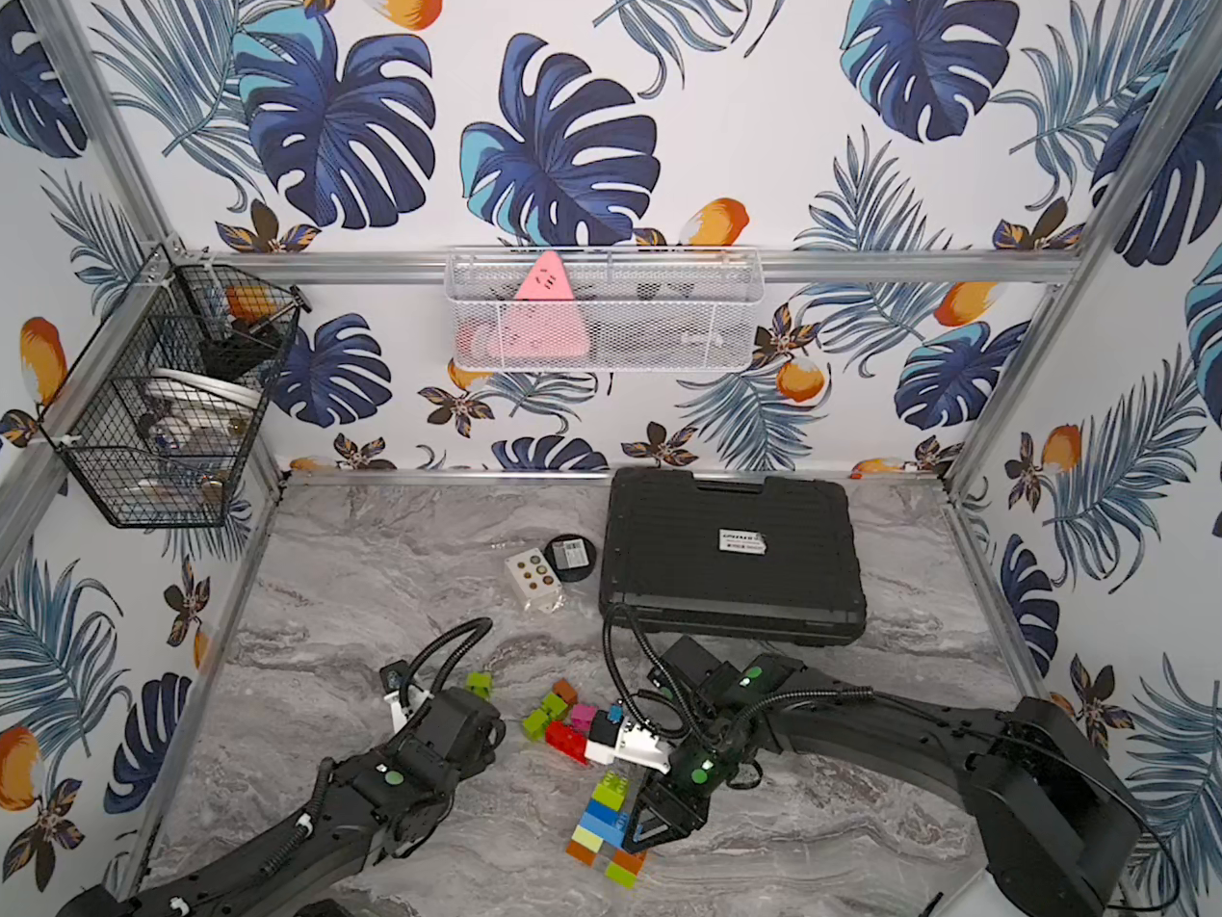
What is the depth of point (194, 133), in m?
0.84
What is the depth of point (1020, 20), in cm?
75.8
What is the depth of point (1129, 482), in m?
0.88
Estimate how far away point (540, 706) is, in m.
0.95
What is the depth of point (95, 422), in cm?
76.3
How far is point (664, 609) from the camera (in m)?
0.99
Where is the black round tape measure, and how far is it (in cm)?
(572, 556), 111.3 cm
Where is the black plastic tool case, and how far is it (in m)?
(768, 555), 1.052 m
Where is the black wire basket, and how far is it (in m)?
(159, 427), 0.850 m
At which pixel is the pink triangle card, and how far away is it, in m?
(545, 314), 0.934 m
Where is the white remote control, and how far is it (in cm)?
(531, 573), 106.9 cm
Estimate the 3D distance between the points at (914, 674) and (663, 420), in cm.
54.9
